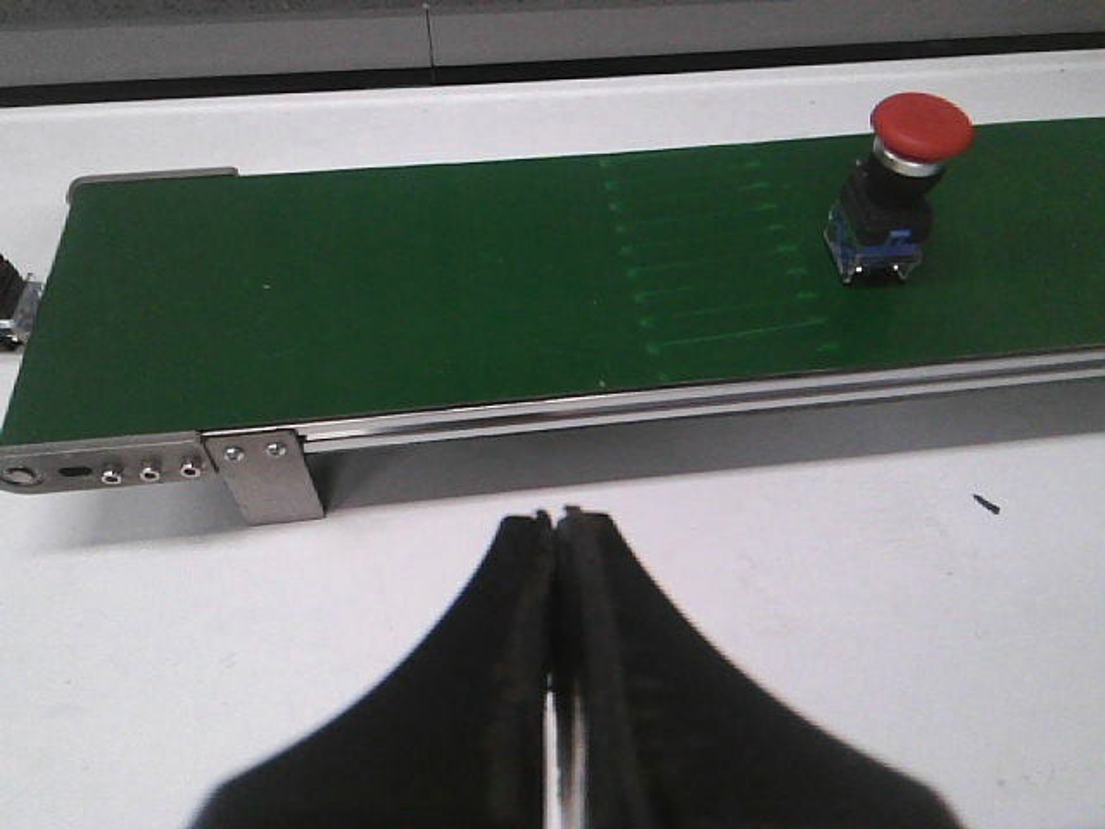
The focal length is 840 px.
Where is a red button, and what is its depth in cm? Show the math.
Location: (922, 128)
Endpoints: (874, 126), (972, 126)
Span in the image = 972 - 874 = 98 px
Real span ~ 3.6 cm
Depth = focal length * real span / span in the image = 840 * 3.6 / 98 = 30.9 cm
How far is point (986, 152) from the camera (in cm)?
42.9
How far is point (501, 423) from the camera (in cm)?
34.1
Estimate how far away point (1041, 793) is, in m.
0.316
